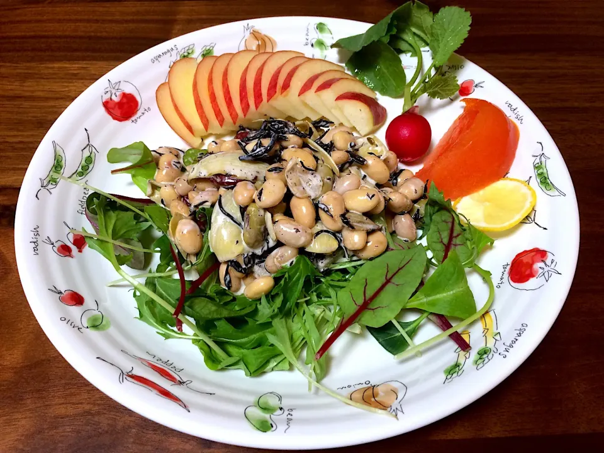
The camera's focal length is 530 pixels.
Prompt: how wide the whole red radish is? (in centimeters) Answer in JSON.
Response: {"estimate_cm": 2.1}

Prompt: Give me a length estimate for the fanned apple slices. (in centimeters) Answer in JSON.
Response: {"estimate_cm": 10.5}

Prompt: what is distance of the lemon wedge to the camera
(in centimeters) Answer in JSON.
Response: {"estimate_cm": 23.2}

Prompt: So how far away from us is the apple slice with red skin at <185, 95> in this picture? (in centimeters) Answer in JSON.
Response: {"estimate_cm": 26.1}

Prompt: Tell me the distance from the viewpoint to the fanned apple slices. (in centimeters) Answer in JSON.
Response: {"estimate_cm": 25.3}

